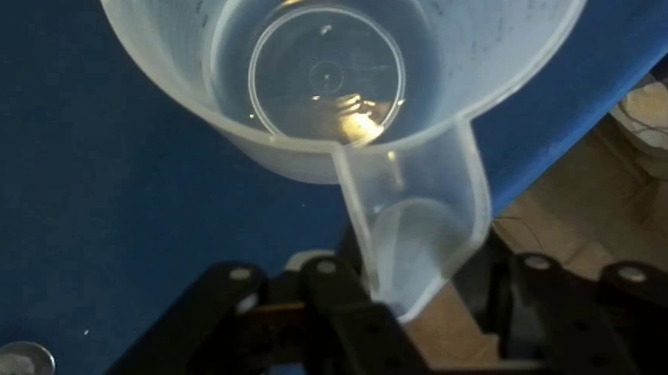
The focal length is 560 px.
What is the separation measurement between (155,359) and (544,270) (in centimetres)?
7.9

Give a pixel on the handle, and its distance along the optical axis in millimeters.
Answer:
[422, 235], 143 millimeters

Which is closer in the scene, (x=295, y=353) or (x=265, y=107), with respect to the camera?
(x=295, y=353)

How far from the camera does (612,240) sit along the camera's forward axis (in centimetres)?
141.1

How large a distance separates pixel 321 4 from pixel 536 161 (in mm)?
179

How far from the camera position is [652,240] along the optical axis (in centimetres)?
142.6

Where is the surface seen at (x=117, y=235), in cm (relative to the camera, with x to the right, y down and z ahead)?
(-12.4, 2.7, 31.8)

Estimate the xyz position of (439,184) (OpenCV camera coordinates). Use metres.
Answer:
(0.027, -0.001, 0.146)

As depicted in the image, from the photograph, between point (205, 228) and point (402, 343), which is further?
point (205, 228)

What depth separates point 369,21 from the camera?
24.5 centimetres

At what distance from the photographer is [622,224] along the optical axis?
4.611 ft

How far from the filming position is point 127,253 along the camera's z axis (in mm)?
321

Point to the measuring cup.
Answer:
(490, 34)

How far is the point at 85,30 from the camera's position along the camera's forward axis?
0.295 m

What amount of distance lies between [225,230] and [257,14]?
0.138 meters

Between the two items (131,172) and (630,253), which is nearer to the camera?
(131,172)

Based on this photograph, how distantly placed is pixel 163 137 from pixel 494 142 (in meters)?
0.194

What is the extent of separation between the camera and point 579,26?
0.335 meters

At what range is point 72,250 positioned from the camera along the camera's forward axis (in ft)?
1.034
